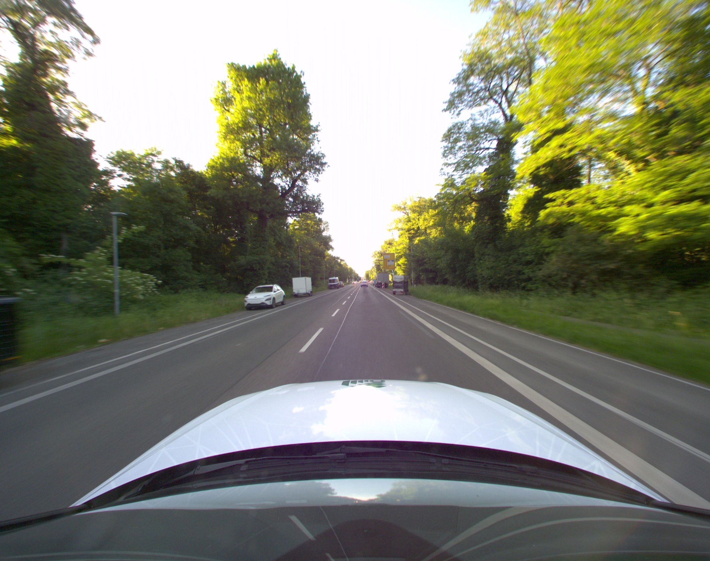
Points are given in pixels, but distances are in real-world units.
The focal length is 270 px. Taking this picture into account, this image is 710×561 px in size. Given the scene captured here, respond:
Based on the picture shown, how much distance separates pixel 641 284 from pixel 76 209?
33.4m

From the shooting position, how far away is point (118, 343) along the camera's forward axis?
323 inches

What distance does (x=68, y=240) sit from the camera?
663 inches

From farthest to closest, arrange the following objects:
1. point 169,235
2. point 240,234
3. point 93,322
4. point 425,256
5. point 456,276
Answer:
point 425,256 → point 240,234 → point 456,276 → point 169,235 → point 93,322

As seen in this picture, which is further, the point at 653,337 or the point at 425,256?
the point at 425,256

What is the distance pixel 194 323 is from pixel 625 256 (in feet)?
63.3

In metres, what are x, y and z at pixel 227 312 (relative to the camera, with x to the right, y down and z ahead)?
(-7.72, 1.96, 15.44)

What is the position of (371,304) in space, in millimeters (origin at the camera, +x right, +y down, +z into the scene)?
(749, 1659, 17263)

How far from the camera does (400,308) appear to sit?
47.9ft

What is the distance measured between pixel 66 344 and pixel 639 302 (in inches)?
698

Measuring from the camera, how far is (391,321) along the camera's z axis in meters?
10.1

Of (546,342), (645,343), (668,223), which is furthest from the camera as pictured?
(668,223)

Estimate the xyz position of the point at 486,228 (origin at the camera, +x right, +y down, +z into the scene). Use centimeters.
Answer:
(1012, -398, 2132)

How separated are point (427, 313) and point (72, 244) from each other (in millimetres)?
22510

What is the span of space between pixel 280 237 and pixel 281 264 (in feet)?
21.1

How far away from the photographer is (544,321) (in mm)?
8438

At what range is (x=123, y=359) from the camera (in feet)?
19.9

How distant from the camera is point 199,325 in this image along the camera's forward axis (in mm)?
11391

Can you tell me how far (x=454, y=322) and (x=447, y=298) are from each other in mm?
7841

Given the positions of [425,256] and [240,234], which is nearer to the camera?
[240,234]

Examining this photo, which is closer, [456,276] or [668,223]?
[668,223]

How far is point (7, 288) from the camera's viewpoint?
1161cm

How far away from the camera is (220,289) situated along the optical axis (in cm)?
2917
